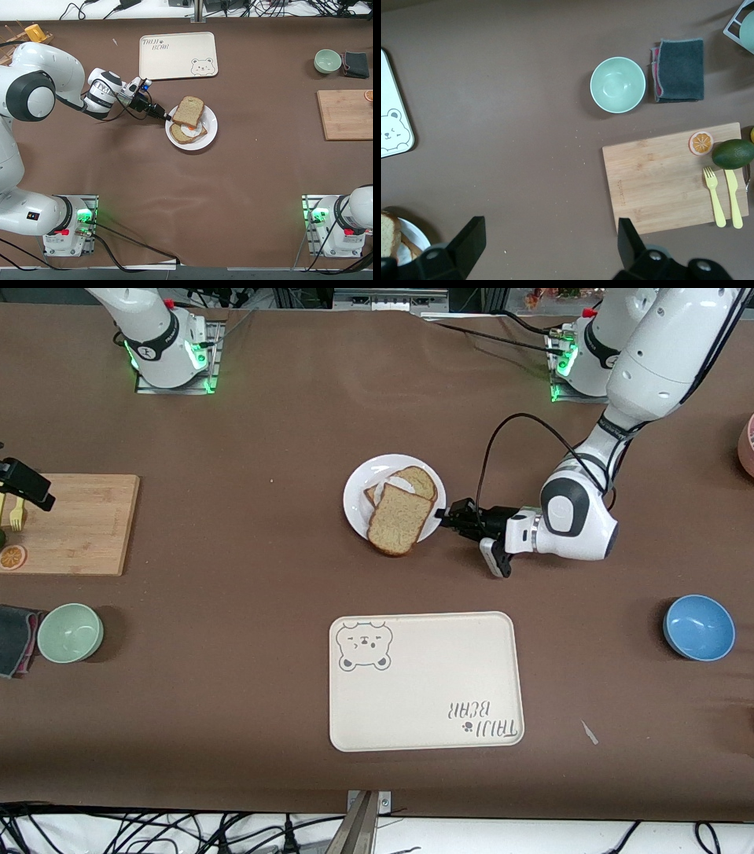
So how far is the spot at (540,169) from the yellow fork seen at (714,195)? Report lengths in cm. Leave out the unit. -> 43.3
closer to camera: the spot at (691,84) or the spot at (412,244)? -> spot at (691,84)
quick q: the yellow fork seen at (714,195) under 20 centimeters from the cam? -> no
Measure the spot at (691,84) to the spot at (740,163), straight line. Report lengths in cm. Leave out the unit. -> 20.2
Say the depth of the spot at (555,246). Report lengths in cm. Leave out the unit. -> 59.8
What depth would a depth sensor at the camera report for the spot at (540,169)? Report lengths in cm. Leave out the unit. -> 57.4
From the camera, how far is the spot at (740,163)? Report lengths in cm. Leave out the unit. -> 48.4
